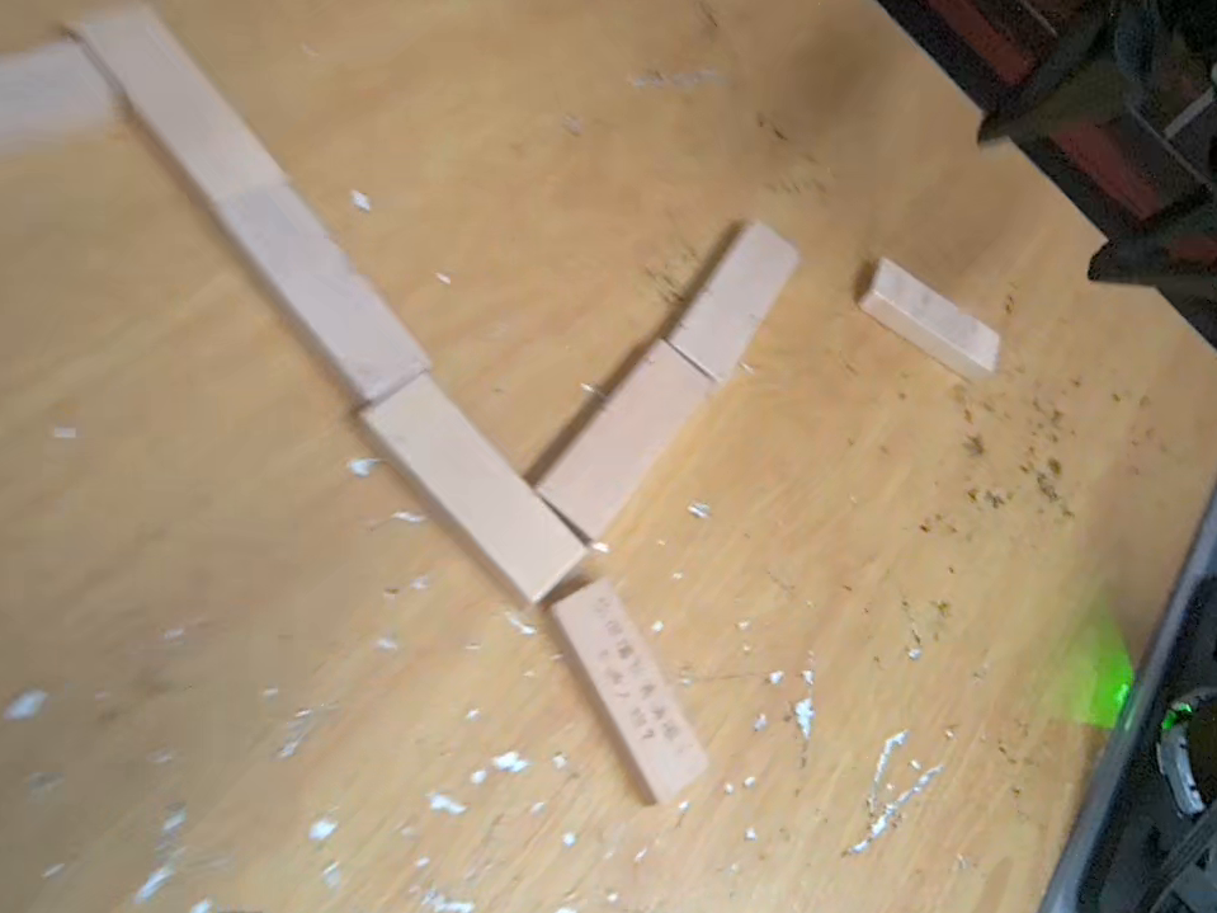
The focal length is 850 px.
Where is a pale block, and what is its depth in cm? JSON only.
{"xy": [418, 422], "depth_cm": 31.1}
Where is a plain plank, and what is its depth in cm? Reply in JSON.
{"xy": [612, 453], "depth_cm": 33.8}
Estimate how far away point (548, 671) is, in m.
0.31
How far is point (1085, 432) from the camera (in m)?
0.46
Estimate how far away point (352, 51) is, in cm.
37.6
